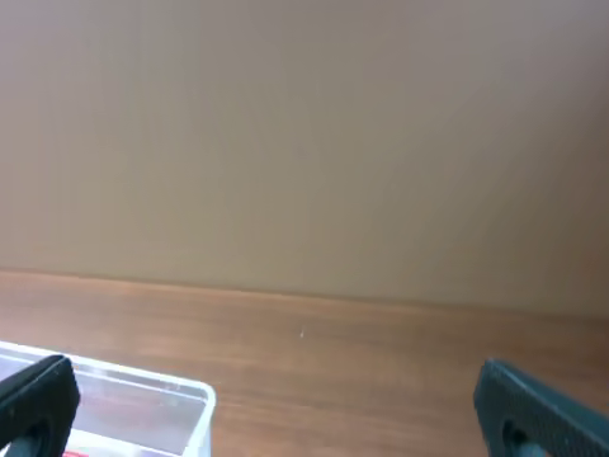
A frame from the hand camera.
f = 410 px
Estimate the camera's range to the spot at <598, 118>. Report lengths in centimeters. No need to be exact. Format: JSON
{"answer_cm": 55}
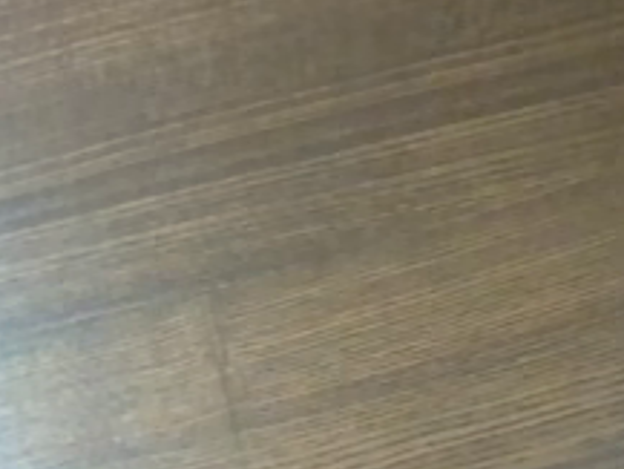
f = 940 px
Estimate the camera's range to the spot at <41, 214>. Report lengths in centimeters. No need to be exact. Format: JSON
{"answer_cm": 39}
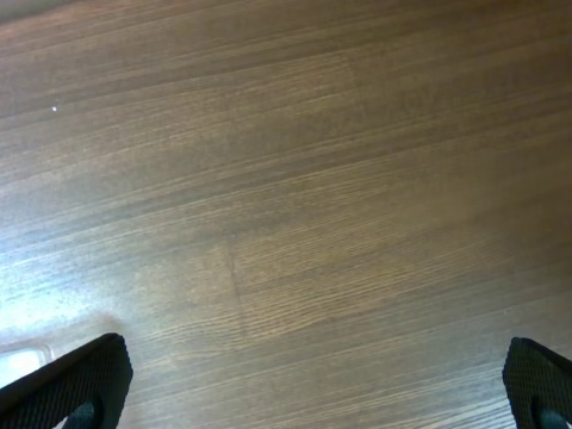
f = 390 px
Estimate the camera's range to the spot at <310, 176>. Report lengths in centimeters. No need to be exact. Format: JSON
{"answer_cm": 38}
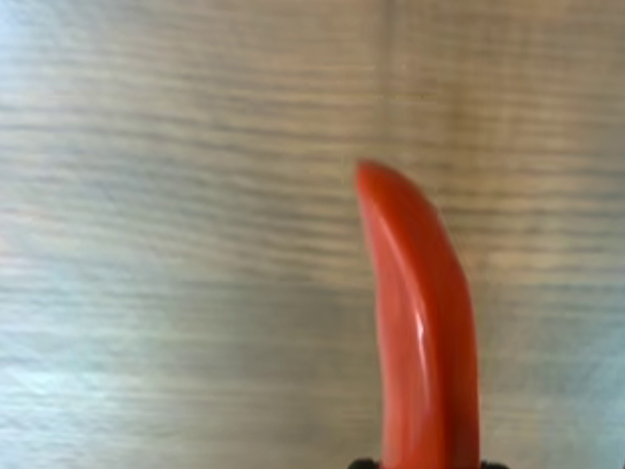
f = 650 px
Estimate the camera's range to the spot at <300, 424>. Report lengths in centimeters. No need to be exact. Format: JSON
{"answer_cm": 14}
